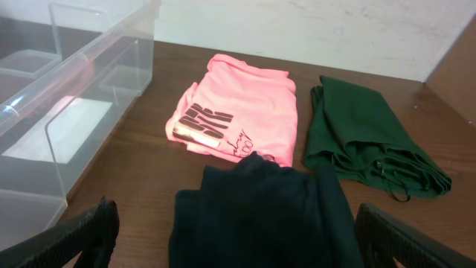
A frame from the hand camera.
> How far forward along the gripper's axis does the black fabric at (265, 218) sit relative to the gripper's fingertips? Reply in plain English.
Depth-wise, along the approach, the black fabric at (265, 218) lies in front of the fingers by 11.3 cm.
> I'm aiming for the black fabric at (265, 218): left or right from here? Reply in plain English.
Relative to the end effector, the black fabric at (265, 218) falls on the right.
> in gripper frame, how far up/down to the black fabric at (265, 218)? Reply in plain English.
The TCP, moving up or down in the end effector's frame to center on the black fabric at (265, 218), needs to go 10.7 cm down.
